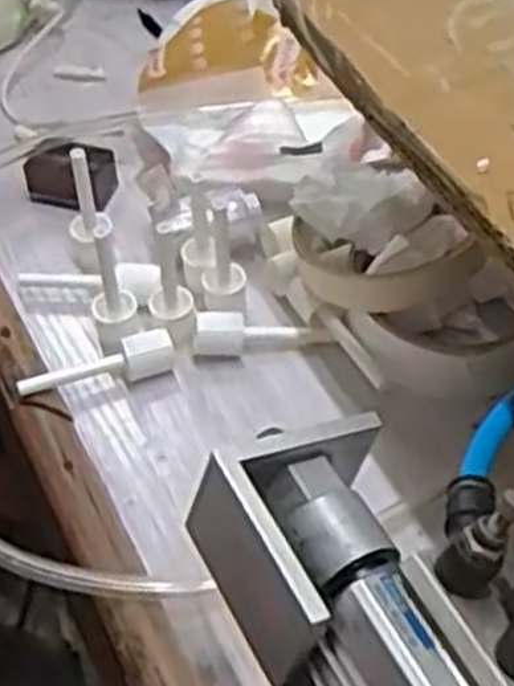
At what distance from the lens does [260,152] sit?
0.485m

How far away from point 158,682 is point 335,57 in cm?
21.9

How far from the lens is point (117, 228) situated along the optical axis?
0.511 metres

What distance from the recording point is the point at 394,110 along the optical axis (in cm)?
33.3

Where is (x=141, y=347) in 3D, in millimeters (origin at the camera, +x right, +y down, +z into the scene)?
(-48, 2, 442)

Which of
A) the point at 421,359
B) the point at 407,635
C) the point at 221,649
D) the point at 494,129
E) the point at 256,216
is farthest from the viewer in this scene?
the point at 256,216

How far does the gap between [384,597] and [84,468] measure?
16.5 cm

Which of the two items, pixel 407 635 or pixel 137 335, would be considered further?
pixel 137 335

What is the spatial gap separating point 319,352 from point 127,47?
9.80 inches

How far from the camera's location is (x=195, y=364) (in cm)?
45.2

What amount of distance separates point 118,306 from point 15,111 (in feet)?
0.568

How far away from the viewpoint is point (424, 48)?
357 millimetres

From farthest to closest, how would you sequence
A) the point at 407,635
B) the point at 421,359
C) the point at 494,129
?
the point at 421,359 → the point at 494,129 → the point at 407,635

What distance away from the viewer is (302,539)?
1.043 ft

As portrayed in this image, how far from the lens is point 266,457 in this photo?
32.3cm

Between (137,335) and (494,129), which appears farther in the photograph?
(137,335)

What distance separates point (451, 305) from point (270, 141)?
0.110 meters

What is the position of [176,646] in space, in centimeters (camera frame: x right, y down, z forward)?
(-2.8, 10.4, 37.2)

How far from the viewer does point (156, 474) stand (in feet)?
1.359

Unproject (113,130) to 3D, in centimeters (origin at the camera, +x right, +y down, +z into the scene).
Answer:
(-7.3, -10.8, 53.3)

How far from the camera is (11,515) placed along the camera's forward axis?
3.685 feet

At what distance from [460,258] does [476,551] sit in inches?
6.68

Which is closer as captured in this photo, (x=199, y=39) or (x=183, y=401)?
(x=183, y=401)
